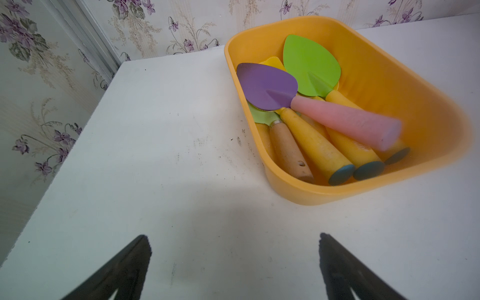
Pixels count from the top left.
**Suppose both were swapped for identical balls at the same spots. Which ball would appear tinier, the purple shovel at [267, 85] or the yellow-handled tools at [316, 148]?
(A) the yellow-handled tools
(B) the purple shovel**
(B) the purple shovel

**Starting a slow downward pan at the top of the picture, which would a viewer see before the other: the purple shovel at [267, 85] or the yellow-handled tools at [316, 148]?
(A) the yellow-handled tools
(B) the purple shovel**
(B) the purple shovel

